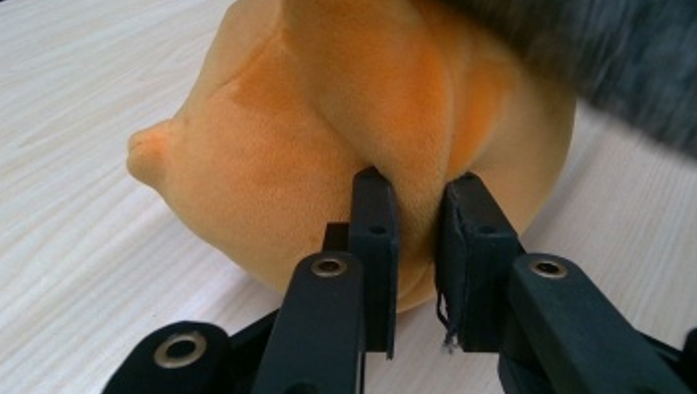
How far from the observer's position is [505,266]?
0.075 meters

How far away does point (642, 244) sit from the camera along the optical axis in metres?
0.191

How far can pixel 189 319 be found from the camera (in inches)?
7.06

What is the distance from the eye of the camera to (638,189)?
210mm

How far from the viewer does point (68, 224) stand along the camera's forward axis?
209 millimetres

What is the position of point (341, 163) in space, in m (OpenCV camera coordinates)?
(-0.001, -0.008, 0.100)

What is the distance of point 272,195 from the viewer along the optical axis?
0.354ft

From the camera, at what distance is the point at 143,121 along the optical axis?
25.1 cm

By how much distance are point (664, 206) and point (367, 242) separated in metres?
0.199

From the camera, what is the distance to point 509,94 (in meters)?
0.097

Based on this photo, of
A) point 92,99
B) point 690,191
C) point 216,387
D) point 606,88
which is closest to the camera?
point 216,387

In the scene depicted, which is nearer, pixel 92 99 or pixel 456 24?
pixel 456 24

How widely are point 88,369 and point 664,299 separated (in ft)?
0.759

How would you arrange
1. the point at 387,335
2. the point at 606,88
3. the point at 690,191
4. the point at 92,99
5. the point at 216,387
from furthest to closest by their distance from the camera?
the point at 92,99
the point at 690,191
the point at 606,88
the point at 387,335
the point at 216,387

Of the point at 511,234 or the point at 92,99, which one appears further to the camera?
the point at 92,99

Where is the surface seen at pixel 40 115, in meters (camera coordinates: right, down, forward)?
(-0.177, -0.047, 0.257)

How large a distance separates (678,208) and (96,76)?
0.342 m

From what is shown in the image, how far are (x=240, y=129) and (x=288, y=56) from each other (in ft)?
0.075

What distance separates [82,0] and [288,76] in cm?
33.7

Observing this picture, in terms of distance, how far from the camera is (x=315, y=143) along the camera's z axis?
9.9cm

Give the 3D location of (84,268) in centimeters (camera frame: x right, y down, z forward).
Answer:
(-11.4, 3.1, 19.4)

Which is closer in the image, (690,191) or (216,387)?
(216,387)

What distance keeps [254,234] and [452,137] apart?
5.7cm
